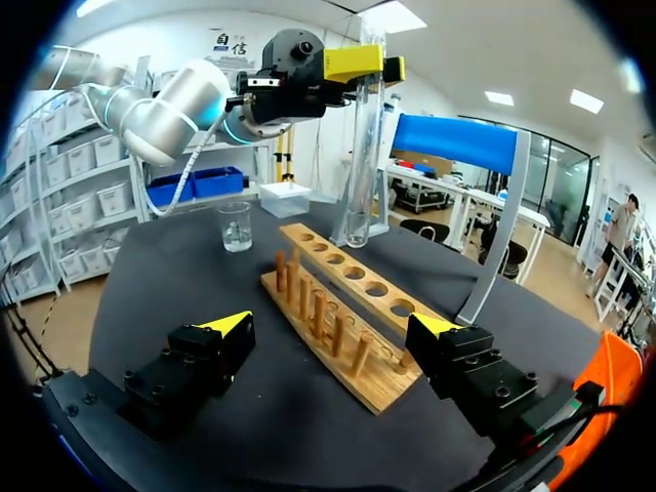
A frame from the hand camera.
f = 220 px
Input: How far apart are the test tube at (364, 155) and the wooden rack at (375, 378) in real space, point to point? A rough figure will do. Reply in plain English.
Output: Going straight from the test tube at (364, 155) to the wooden rack at (375, 378) covers 0.19 m.
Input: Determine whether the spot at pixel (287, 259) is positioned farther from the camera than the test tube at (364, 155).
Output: Yes.
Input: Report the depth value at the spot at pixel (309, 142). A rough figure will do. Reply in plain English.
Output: From the viewpoint of this photo, the spot at pixel (309, 142) is 2.45 m away.
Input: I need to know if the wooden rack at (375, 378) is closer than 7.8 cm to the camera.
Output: No.
